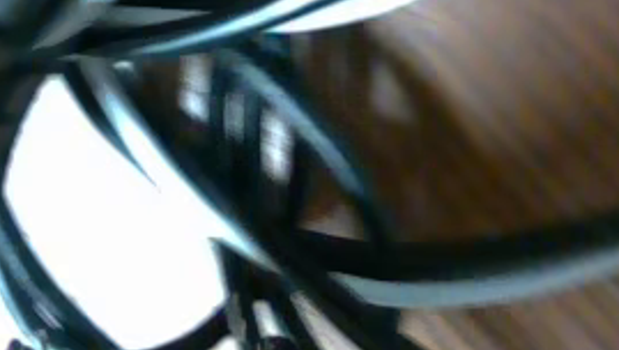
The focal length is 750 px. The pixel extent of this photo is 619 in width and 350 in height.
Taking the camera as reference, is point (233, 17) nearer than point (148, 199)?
Yes

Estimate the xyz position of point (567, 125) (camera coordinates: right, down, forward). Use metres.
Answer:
(0.035, -0.007, 0.116)

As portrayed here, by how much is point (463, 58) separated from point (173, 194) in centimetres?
4.8

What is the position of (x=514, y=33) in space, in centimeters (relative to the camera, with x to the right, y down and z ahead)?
(2.8, -2.0, 11.4)

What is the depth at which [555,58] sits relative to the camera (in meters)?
0.114

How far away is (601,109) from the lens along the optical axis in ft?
0.377

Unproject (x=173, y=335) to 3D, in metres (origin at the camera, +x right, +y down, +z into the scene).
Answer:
(-0.025, 0.030, 0.138)

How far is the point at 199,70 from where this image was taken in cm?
12.2

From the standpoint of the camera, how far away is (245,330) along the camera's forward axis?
12.8 centimetres

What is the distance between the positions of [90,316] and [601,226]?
0.088 metres

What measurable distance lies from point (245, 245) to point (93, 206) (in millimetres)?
34

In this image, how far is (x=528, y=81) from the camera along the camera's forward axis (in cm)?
11.5

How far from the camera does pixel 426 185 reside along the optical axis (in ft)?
0.400

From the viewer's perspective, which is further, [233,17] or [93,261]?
[93,261]

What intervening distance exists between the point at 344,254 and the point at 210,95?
3.3cm

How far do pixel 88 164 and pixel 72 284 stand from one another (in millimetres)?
25

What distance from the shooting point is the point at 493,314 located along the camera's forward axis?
0.126m

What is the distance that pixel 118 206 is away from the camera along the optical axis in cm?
13.4

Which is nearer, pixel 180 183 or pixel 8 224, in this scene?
pixel 180 183

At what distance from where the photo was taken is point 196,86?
0.123m
